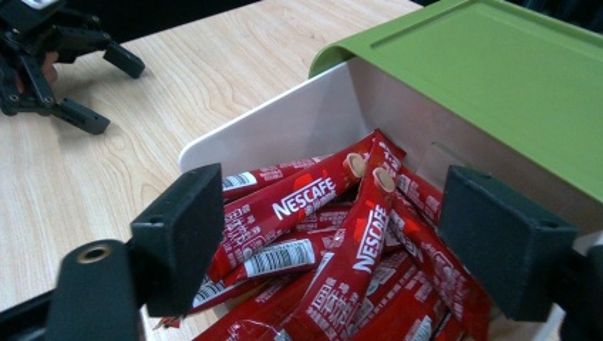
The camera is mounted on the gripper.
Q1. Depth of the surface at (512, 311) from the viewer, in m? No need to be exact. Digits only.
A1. 0.07

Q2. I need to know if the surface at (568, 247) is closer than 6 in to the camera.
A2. Yes

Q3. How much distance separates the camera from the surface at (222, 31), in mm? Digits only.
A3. 442

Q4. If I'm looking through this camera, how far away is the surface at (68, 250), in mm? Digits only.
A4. 228

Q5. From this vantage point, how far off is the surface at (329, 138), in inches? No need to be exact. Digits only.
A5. 8

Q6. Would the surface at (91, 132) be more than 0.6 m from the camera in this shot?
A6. No

